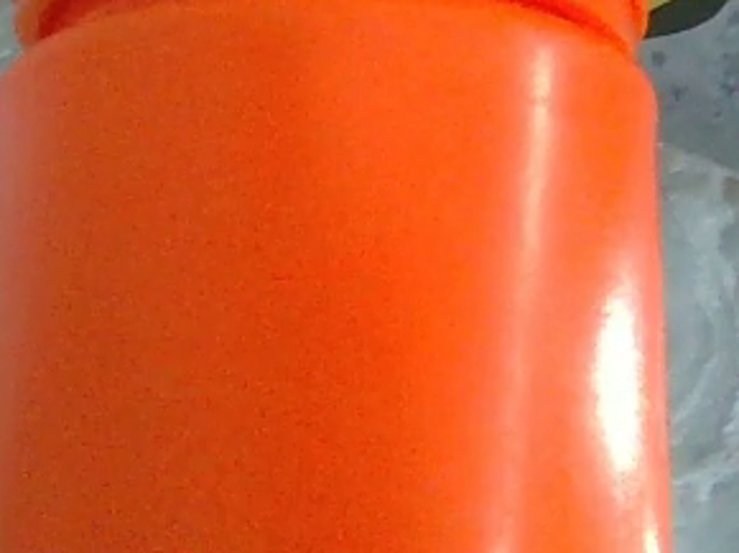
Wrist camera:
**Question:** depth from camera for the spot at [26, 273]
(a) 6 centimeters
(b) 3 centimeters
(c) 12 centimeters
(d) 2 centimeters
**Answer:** (a)

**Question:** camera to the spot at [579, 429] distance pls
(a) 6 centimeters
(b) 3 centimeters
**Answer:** (a)

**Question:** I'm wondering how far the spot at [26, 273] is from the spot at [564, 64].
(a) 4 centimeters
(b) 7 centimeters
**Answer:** (a)

